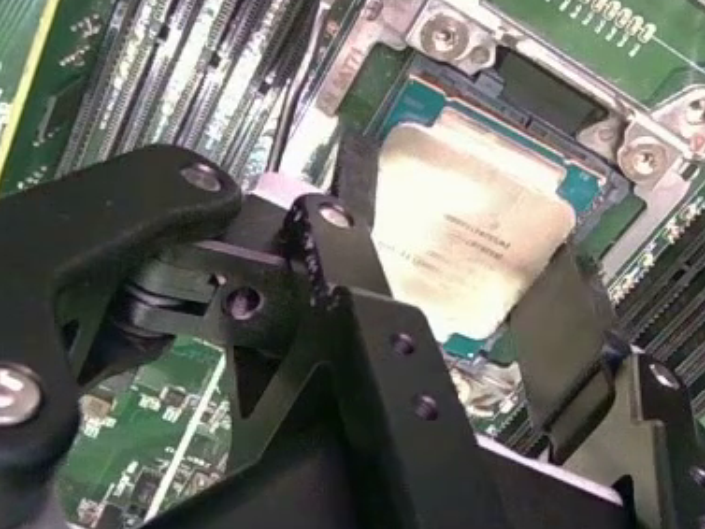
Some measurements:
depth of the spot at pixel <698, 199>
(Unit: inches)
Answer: Approximately 6.0 in.
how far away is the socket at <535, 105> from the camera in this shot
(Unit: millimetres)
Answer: Roughly 144 mm from the viewpoint.
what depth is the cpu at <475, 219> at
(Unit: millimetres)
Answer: Its depth is about 149 mm.
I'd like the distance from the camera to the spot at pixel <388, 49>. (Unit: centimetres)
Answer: Approximately 14.1 cm.
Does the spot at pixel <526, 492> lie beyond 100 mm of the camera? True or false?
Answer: False.
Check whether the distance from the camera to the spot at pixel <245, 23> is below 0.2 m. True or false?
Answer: True.
